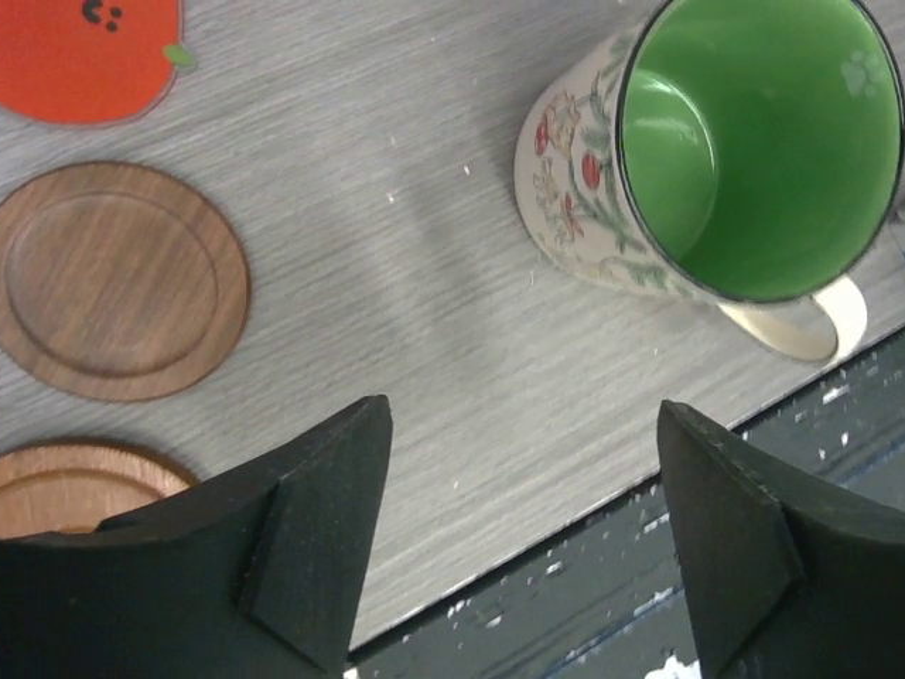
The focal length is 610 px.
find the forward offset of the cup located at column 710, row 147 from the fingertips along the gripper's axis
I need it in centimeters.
About 16.1 centimeters.
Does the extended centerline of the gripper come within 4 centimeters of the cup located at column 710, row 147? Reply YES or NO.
NO.
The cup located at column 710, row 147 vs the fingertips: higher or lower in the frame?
Higher.
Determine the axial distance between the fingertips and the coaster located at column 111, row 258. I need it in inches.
About 3.4 inches.
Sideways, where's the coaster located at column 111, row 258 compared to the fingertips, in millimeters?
Left: 153 millimeters.
